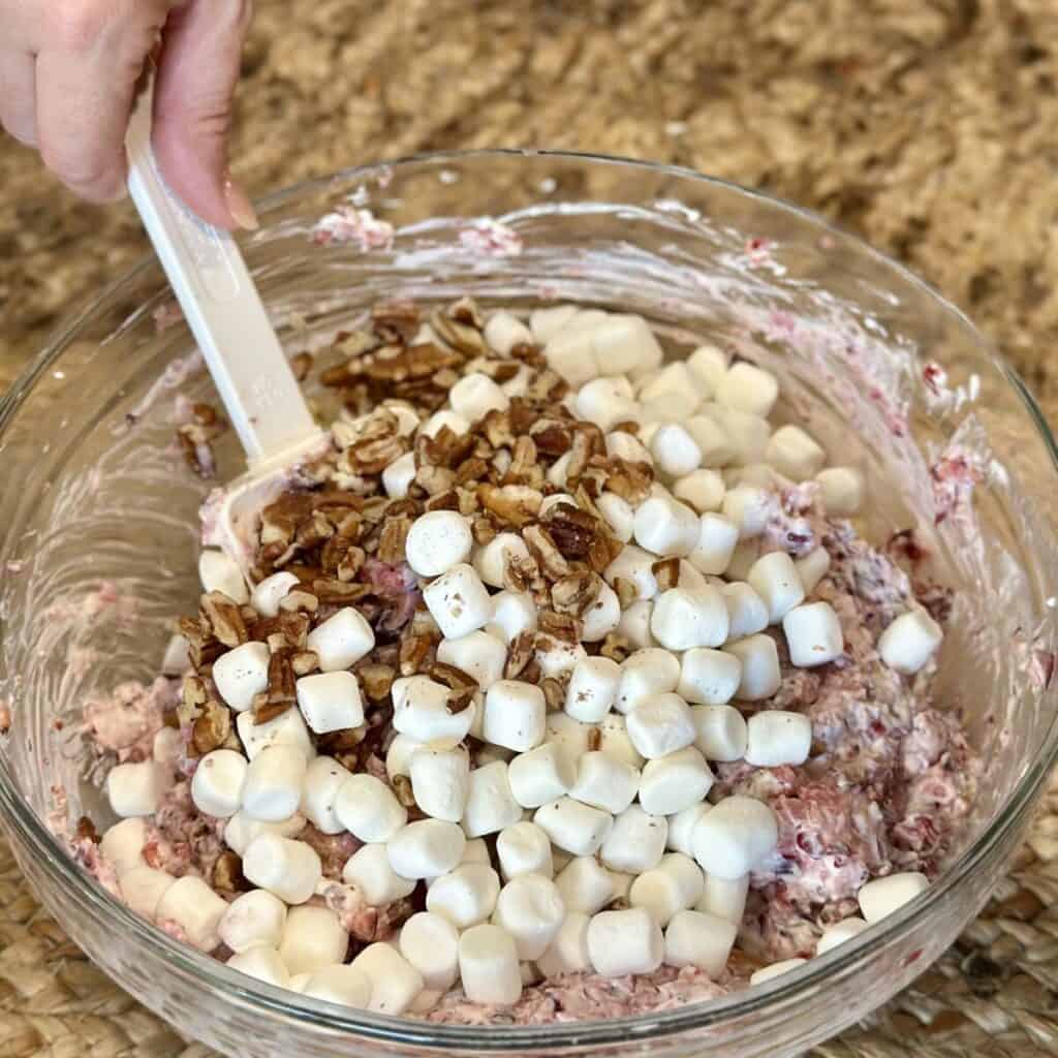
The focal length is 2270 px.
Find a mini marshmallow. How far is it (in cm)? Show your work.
Position in the image: (530, 913)
Opposite edges: (528, 874), (532, 960)
Span in pixels = sqrt((532 - 528)^2 + (960 - 874)^2) = 86 px
True span: about 1.7 cm
Distance = focal length * true span / span in pixels = 2270 * 1.7 / 86 = 44.9 cm
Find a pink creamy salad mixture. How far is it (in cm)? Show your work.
Position in the image: (818, 803)
Opposite edges: (88, 867), (964, 746)
Span in pixels = sqrt((964 - 88)^2 + (867 - 746)^2) = 884 px
True span: about 18.6 cm
Distance = focal length * true span / span in pixels = 2270 * 18.6 / 884 = 47.8 cm
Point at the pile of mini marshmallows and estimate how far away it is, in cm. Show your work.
Position in the image: (540, 770)
Opposite edges: (255, 973), (820, 459)
Span in pixels = sqrt((820 - 255)^2 + (973 - 459)^2) = 764 px
True span: about 15.6 cm
Distance = focal length * true span / span in pixels = 2270 * 15.6 / 764 = 46.4 cm
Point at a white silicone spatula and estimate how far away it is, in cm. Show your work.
Position in the image: (227, 343)
Opposite edges: (143, 93), (249, 559)
Span in pixels = sqrt((249 - 143)^2 + (559 - 93)^2) = 478 px
True span: about 10.7 cm
Distance = focal length * true span / span in pixels = 2270 * 10.7 / 478 = 50.8 cm
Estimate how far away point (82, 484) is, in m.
0.52
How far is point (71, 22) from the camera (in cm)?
44.3
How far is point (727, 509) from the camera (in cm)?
51.0
